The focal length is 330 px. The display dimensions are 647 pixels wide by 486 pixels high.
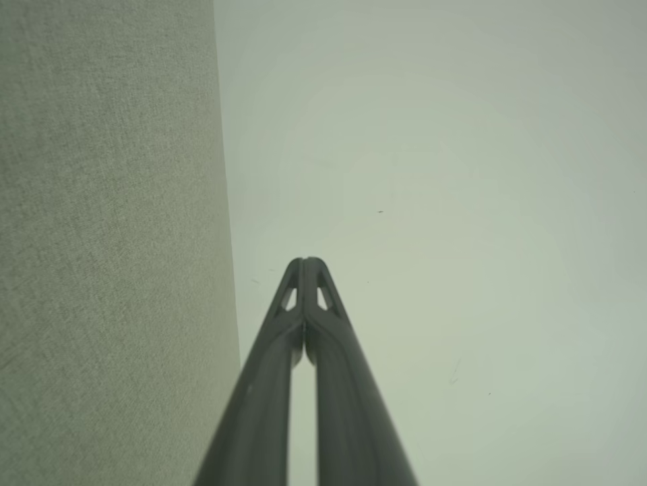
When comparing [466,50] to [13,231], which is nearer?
[13,231]

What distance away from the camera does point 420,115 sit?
52.0 centimetres

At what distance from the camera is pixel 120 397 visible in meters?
0.17

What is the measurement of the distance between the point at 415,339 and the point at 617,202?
0.43 m

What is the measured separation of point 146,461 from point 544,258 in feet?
2.20

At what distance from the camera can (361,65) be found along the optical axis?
48.7 centimetres

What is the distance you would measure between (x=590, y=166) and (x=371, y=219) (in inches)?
13.84

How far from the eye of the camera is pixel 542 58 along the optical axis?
0.47m

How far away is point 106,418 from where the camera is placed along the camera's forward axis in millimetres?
158

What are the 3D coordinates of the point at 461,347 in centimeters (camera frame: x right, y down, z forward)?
(29.5, 22.6, 73.2)

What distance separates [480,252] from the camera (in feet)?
2.07

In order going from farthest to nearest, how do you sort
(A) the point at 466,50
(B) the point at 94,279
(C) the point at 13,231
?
(A) the point at 466,50
(B) the point at 94,279
(C) the point at 13,231

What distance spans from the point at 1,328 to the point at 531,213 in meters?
0.68

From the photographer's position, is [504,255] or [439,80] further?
[504,255]

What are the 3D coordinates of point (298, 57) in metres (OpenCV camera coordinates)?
(-0.037, -0.280, 0.484)

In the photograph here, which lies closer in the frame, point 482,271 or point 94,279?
point 94,279

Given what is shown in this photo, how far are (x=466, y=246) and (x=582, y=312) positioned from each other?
0.914ft

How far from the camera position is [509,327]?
69.8cm

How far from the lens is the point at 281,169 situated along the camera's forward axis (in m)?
0.57

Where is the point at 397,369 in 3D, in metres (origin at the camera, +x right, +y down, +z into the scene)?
(0.170, 0.292, 0.777)

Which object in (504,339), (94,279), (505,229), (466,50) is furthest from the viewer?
(504,339)

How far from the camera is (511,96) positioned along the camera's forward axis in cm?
50.0

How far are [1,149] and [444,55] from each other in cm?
53.4
